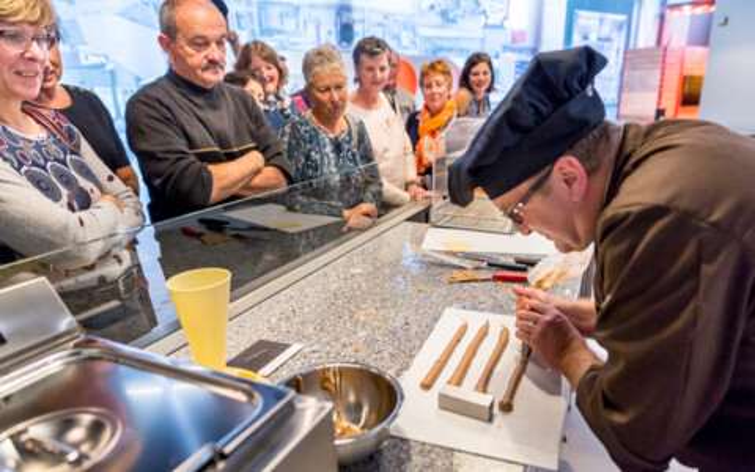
the wooden stick at x=493, y=361 or the yellow plastic cup at x=203, y=312 farther away ... The wooden stick.
the red-handled tool at x=486, y=276 vs the stainless steel bowl at x=357, y=405 closest ... The stainless steel bowl.
measured depth of the black chef hat at x=532, y=125 ... 35 inches.
point x=129, y=359 depth value ... 28 inches.
closer to viewer point x=18, y=44 vs point x=534, y=104 ... Point x=534, y=104.
point x=736, y=283 z-depth ... 29 inches.
point-to-point distance the red-handled tool at x=486, y=276–the black chef hat at x=532, y=125 ... 24 inches.
